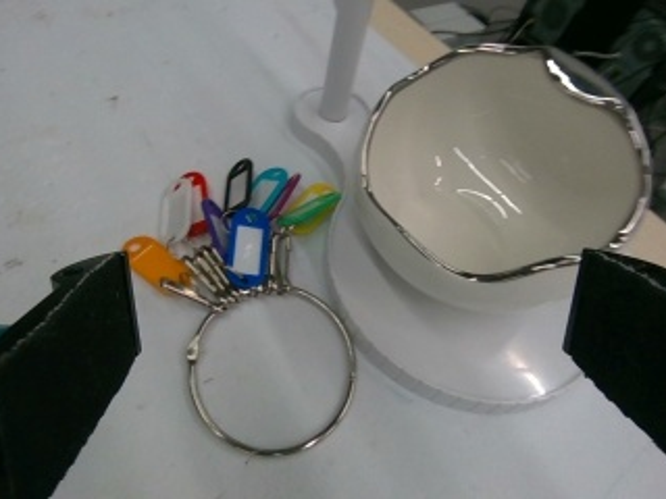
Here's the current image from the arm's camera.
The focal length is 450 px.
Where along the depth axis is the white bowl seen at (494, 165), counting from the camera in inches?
10.6

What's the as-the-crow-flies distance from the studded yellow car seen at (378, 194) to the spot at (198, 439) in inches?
studded yellow car not found

